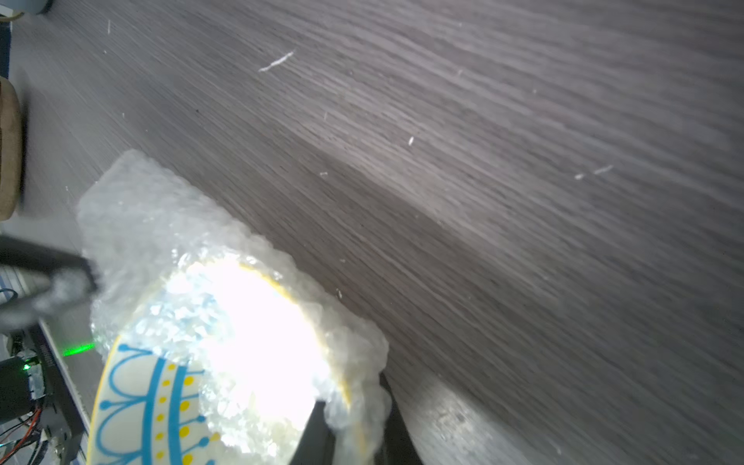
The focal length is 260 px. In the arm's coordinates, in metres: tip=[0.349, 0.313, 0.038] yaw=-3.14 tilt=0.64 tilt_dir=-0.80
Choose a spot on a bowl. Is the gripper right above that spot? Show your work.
Bowl: at (148, 402)
Spot straight below the gripper: (385, 357)
Error right in the image ≈ -0.098 m
Error up in the image ≈ -0.024 m
Image right, in the arm's axes = (cos(yaw), sin(yaw)) = (cos(-3.14), sin(-3.14)) = (-1.000, -0.002)
Image up, in the arm's axes = (-sin(yaw), cos(yaw)) = (0.002, -1.000)
Move = error right × image right + error up × image up = -0.098 × (-1.000, -0.002) + (-0.024) × (0.002, -1.000) = (0.098, 0.024) m
New position = tip + move = (0.349, 0.313) + (0.098, 0.024) = (0.447, 0.337) m
Distance to move = √(0.098² + 0.024²) = 0.101 m
Lined up (within 0.02 m)? 0.101 ≥ 0.02, so no
